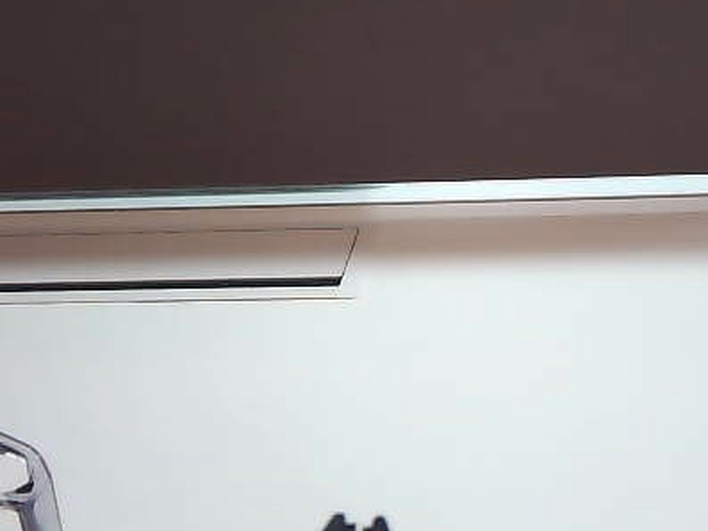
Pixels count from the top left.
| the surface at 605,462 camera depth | 359 mm |
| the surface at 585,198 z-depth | 636 mm |
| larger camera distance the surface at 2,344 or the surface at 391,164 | the surface at 391,164 |
